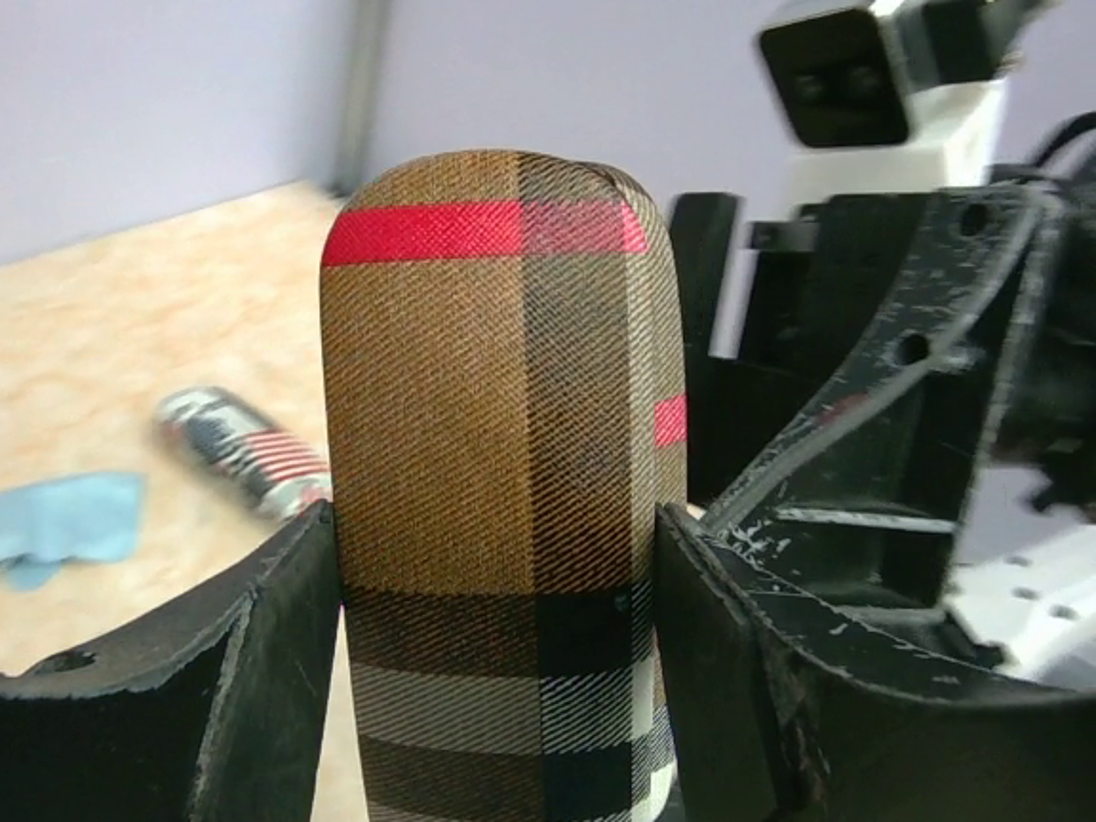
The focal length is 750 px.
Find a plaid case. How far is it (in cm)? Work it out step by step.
Pixel: (501, 330)
Edge pixels: (337, 530), (652, 508)
Apparent size = sqrt((652 - 337)^2 + (530 - 508)^2) = 316 px
True size: about 5.6 cm
Depth = focal length * true size / apparent size = 750 * 5.6 / 316 = 13.3 cm
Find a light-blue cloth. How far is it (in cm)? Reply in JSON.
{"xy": [40, 526], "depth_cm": 48.0}
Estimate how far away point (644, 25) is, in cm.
68.7
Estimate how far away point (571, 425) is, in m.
0.124
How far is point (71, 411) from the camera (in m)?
0.567
